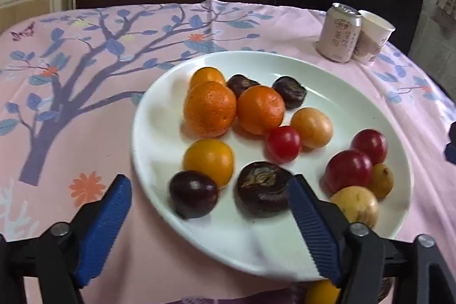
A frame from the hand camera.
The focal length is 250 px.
[request] depth from camera for the paper cup @ (376, 29)
A rough figure will do. Reply in plain English.
[reply] 13in.
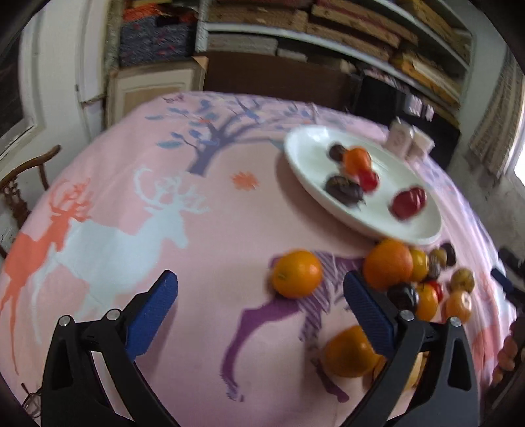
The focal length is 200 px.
[request] depth from camera for the dark purple wrinkled fruit @ (340, 187)
A rough figure will do. Reply in plain English.
[reply] 8in.
